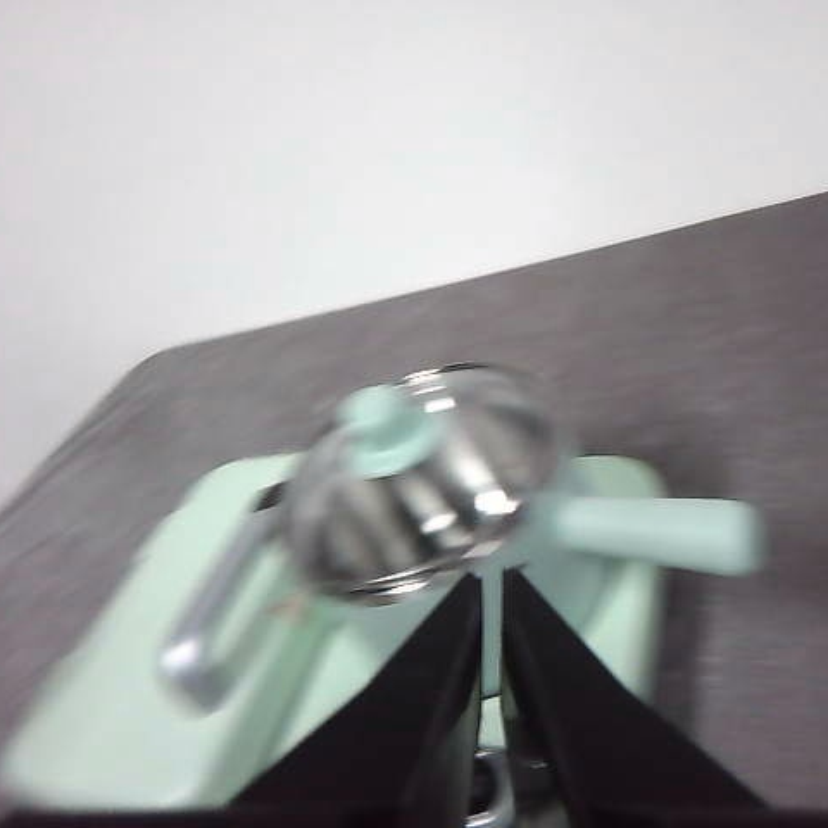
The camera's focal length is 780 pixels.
Measured against the claw, the lid lies left.
Measured along the approach axis, the fingertips are short of the lid by twenty-three centimetres.
